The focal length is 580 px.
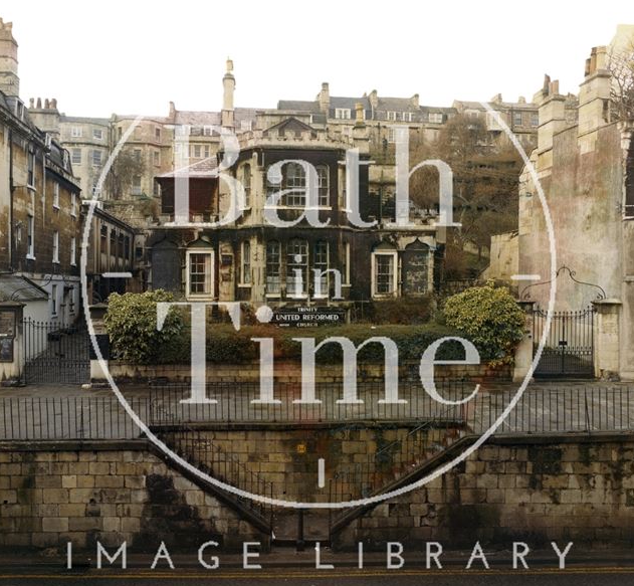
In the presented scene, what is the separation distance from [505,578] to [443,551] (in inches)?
51.6

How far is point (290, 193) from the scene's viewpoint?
2563cm

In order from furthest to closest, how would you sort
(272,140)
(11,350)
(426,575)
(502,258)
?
(502,258) > (272,140) > (11,350) > (426,575)

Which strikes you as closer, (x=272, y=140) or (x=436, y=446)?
(x=436, y=446)

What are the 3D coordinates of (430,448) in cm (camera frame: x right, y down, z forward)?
(242, 332, 1229)

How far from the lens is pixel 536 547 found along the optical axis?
11.4m

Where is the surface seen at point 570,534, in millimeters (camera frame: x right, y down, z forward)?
(5067, 4825, 11535)

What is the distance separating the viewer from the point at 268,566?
1076cm

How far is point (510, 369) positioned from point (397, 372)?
3502 mm

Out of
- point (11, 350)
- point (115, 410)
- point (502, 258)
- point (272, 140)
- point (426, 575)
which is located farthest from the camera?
point (502, 258)

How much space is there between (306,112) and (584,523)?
183ft

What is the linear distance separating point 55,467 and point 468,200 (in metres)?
37.5

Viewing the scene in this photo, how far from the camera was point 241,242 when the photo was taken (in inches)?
1024

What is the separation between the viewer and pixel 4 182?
2234 centimetres

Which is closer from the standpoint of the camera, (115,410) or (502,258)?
(115,410)

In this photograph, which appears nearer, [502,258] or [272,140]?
[272,140]

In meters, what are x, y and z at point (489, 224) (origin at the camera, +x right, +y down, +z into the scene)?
(12.00, -4.75, 40.02)

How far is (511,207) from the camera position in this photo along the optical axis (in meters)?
41.0

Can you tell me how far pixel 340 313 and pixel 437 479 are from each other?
14504 mm

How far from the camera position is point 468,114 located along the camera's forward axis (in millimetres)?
56330

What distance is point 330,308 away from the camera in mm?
25390

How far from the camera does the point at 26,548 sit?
11.2 metres

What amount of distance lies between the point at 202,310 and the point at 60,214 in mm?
14227
